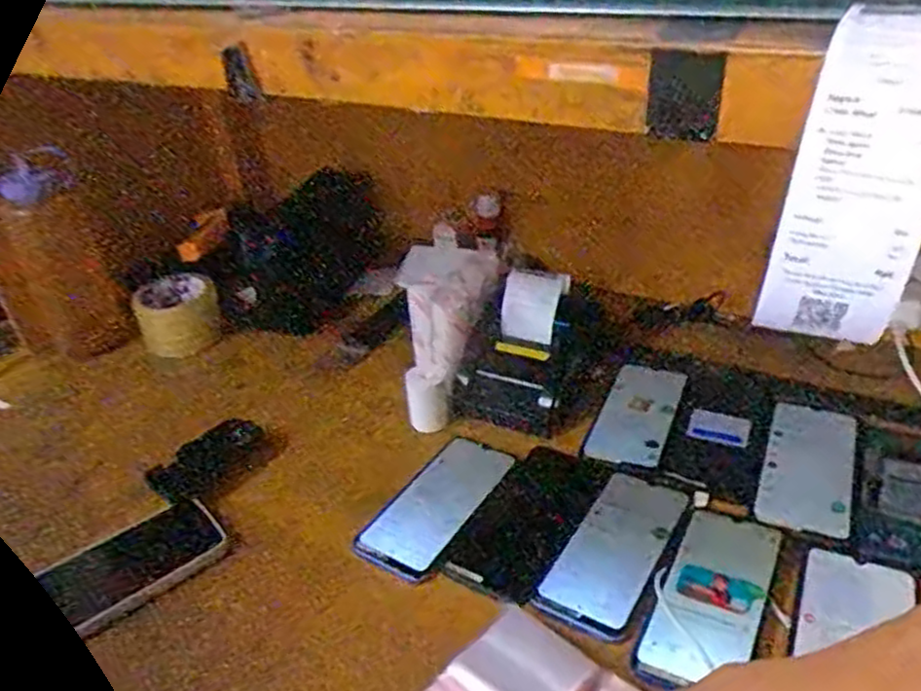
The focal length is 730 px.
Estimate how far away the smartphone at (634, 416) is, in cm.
71.1
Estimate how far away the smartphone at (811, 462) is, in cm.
64.3
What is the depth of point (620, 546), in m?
0.58
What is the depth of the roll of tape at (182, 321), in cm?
86.6
